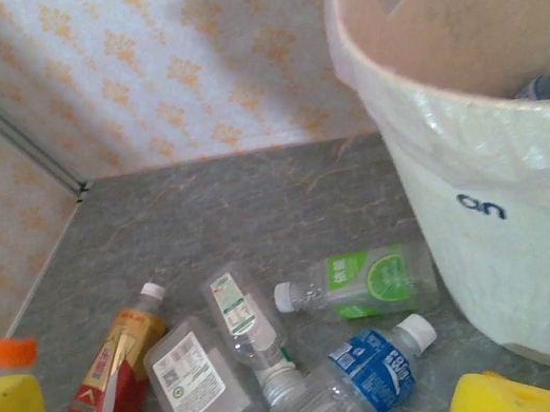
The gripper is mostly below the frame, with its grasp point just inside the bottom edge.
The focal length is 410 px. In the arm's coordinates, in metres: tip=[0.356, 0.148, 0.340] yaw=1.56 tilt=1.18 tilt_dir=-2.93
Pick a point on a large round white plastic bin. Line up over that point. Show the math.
Large round white plastic bin: at (434, 60)
Where the gripper would land: below the picture
Gap right in the picture ≈ 0.098 m
Gap up in the picture ≈ 0.279 m
Picture right, in the arm's axes = (cos(yaw), sin(yaw)) = (cos(1.56), sin(1.56)) = (0.011, 1.000)
Picture up, in the arm's axes = (-sin(yaw), cos(yaw)) = (-1.000, 0.011)
Move = gap right × picture right + gap up × picture up = 0.098 × (0.011, 1.000) + 0.279 × (-1.000, 0.011) = (-0.278, 0.101) m
New position = tip + move = (0.356, 0.148) + (-0.278, 0.101) = (0.078, 0.249) m
Distance to move = √((-0.278)² + 0.101²) = 0.296 m
Already lined up (within 0.02 m)? 0.296 ≥ 0.02, so no
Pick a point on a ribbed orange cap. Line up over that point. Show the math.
Ribbed orange cap: at (11, 353)
Where the gripper would land: below the picture
Gap right in the picture ≈ -0.245 m
Gap up in the picture ≈ 0.090 m
Picture right, in the arm's axes = (cos(yaw), sin(yaw)) = (cos(1.56), sin(1.56)) = (0.011, 1.000)
Picture up, in the arm's axes = (-sin(yaw), cos(yaw)) = (-1.000, 0.011)
Move = gap right × picture right + gap up × picture up = -0.245 × (0.011, 1.000) + 0.090 × (-1.000, 0.011) = (-0.093, -0.244) m
New position = tip + move = (0.356, 0.148) + (-0.093, -0.244) = (0.263, -0.096) m
Distance to move = √((-0.093)² + (-0.244)²) = 0.261 m
Already lined up (within 0.02 m)? 0.261 ≥ 0.02, so no
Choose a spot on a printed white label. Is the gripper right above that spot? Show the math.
Printed white label: at (191, 381)
Where the gripper would land: below the picture
Gap right in the picture ≈ -0.206 m
Gap up in the picture ≈ 0.118 m
Picture right, in the arm's axes = (cos(yaw), sin(yaw)) = (cos(1.56), sin(1.56)) = (0.011, 1.000)
Picture up, in the arm's axes = (-sin(yaw), cos(yaw)) = (-1.000, 0.011)
Move = gap right × picture right + gap up × picture up = -0.206 × (0.011, 1.000) + 0.118 × (-1.000, 0.011) = (-0.120, -0.205) m
New position = tip + move = (0.356, 0.148) + (-0.120, -0.205) = (0.236, -0.057) m
Distance to move = √((-0.120)² + (-0.205)²) = 0.238 m
Lined up (within 0.02 m)? 0.238 ≥ 0.02, so no
